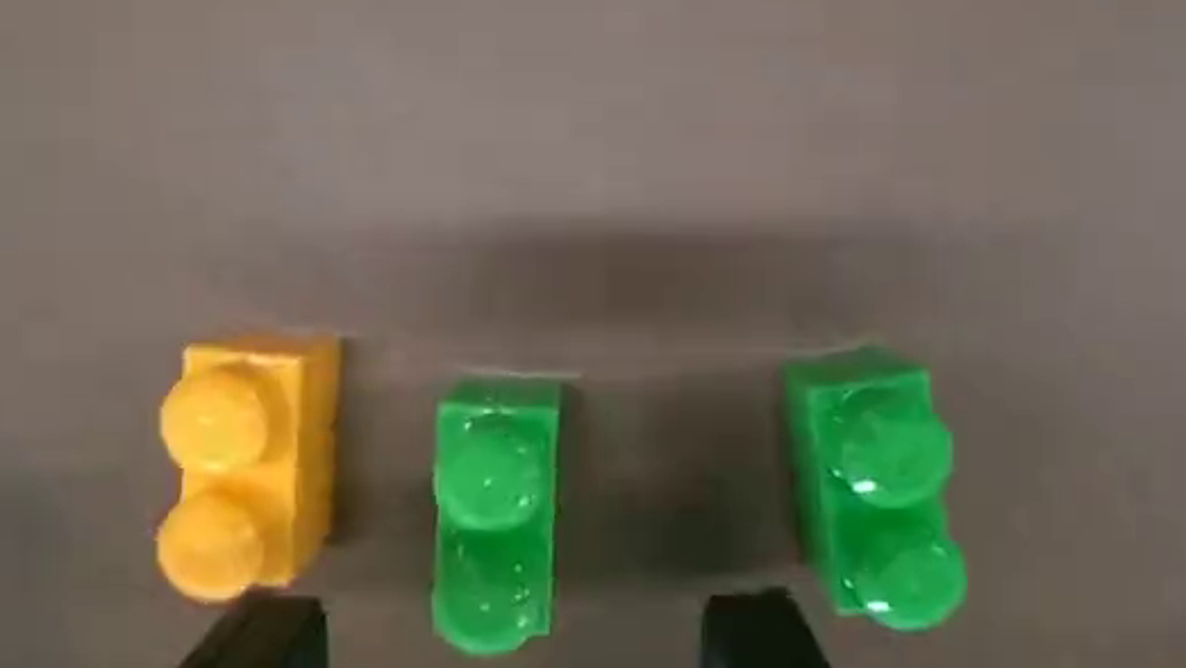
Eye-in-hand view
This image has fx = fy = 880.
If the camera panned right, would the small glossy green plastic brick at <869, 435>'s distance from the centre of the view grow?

No

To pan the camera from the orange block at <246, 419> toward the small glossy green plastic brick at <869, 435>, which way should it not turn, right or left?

Left

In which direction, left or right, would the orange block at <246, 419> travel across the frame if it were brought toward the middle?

Right

